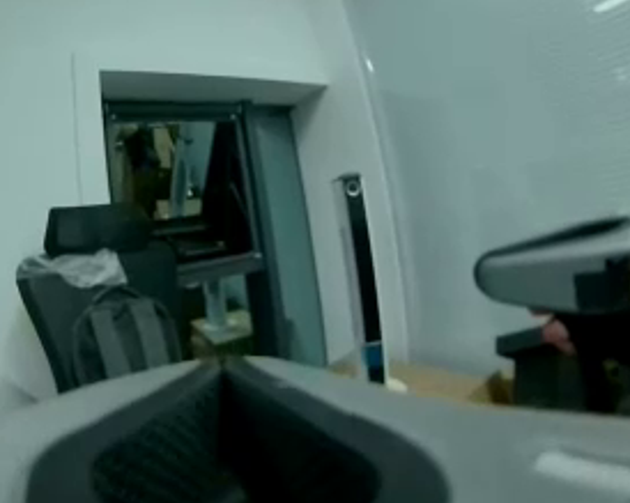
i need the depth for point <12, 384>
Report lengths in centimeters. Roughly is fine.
95 centimeters
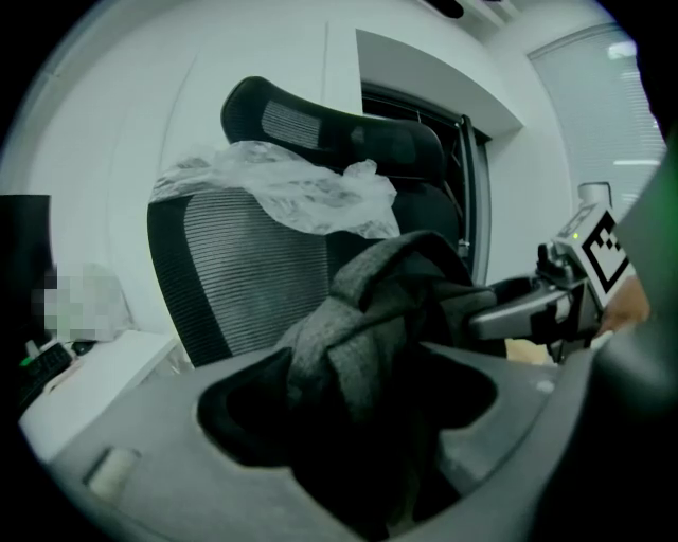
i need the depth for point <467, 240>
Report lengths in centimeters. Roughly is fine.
85 centimeters
